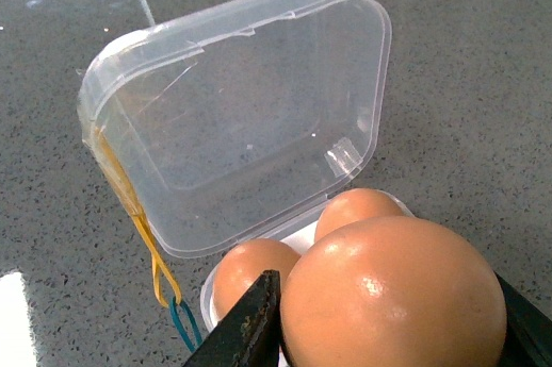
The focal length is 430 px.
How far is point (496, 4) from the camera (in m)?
0.404
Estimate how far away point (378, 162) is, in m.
0.271
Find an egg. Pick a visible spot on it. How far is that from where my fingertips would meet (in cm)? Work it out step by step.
Where the fingertips would meet: pixel (367, 283), depth ≈ 10.0 cm
Egg: pixel (393, 311), depth ≈ 7.2 cm
Forward = object depth - fingertip depth = 7.2 - 10.0 = -2.8 cm
Right of the fingertips ≈ 0.2 cm
Down from the fingertips ≈ -0.2 cm
Distance = sqrt(forward^2 + right^2 + down^2) = sqrt((-2.8)^2 + 0.2^2 + (-0.2)^2) = 2.8 cm
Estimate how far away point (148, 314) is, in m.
0.208
